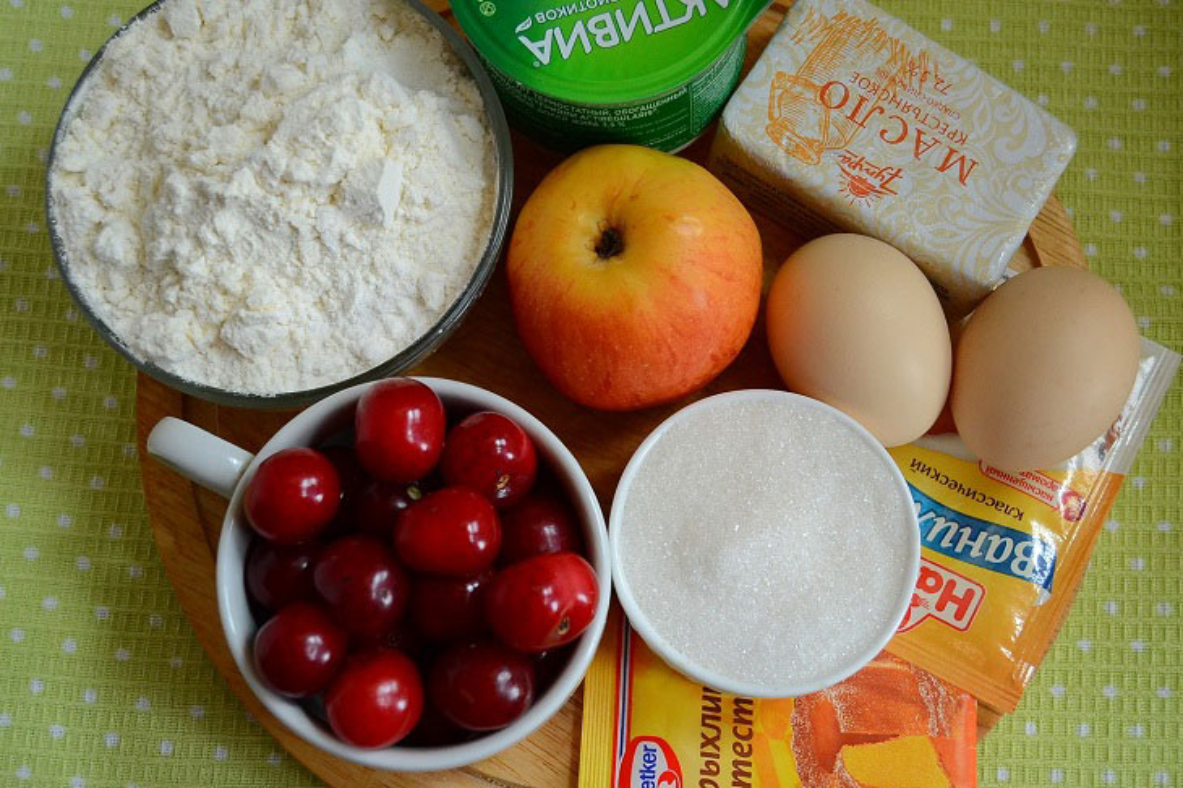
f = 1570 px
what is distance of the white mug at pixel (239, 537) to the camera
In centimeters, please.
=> 38.5 cm
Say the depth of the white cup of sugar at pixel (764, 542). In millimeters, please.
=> 411 mm
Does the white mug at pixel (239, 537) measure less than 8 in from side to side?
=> Yes
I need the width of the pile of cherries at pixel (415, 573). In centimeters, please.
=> 8.5 cm
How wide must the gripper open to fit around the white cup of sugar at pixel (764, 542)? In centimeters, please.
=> 8.0 cm
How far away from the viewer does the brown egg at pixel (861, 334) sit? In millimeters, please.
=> 407 mm
